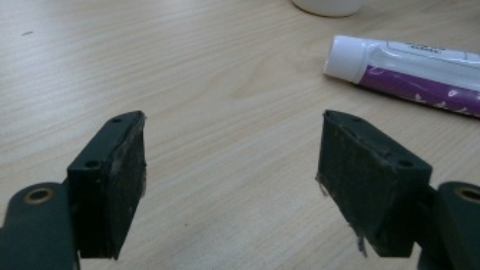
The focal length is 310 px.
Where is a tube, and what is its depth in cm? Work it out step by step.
Pixel: (454, 81)
Endpoints: (416, 101), (427, 46)
Size in pixels = sqrt((427 - 416)^2 + (101 - 46)^2) = 56 px
True size ≈ 3.5 cm
Depth = focal length * true size / size in pixels = 310 * 3.5 / 56 = 19.4 cm
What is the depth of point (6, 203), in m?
0.135
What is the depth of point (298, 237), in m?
0.130
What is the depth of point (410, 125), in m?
0.185
